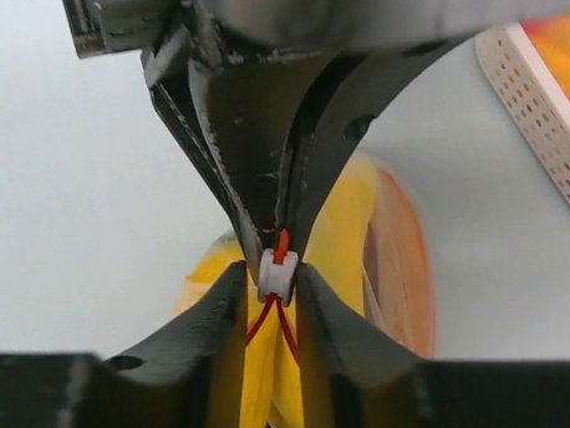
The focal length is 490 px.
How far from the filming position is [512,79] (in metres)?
0.329

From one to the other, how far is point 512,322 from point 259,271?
0.892 ft

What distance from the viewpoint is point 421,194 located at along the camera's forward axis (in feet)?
1.178

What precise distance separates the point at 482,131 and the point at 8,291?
14.55 inches

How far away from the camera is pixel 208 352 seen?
82 millimetres

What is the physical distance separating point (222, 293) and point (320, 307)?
2.5 centimetres

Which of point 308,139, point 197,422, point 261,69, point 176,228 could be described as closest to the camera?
point 197,422

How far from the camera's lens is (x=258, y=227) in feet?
0.444

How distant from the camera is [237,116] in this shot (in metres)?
0.099

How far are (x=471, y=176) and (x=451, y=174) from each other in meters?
0.015

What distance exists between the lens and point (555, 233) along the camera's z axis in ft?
1.174

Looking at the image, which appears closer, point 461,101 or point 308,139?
point 308,139

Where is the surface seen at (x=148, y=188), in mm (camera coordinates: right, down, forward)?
(-101, -19, 354)

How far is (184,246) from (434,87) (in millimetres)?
222

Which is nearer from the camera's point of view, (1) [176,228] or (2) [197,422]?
(2) [197,422]

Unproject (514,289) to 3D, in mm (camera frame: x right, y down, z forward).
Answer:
(166, 54, 354)

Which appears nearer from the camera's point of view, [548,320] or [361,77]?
[361,77]

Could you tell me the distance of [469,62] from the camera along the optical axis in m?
0.371

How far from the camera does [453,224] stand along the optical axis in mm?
358

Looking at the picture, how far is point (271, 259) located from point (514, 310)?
27.6 cm

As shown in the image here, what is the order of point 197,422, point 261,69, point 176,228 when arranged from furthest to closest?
point 176,228, point 261,69, point 197,422

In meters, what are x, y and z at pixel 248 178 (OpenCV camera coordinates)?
(-0.009, -0.009, 0.119)

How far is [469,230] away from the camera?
14.08 inches
